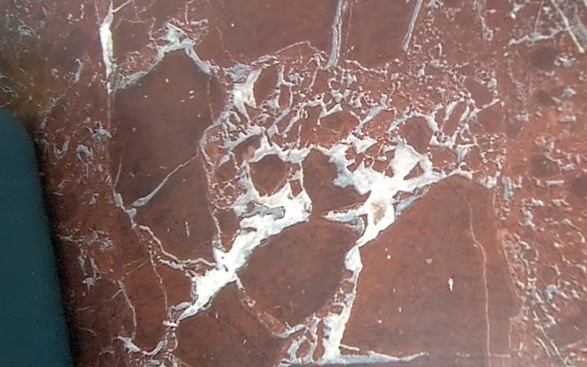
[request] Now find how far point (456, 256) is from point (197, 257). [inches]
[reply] 6.1
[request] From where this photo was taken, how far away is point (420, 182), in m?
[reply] 0.219
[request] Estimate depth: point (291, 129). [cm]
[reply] 26.2
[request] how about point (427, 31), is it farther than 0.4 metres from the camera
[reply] nope
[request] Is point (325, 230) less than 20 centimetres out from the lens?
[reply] nope
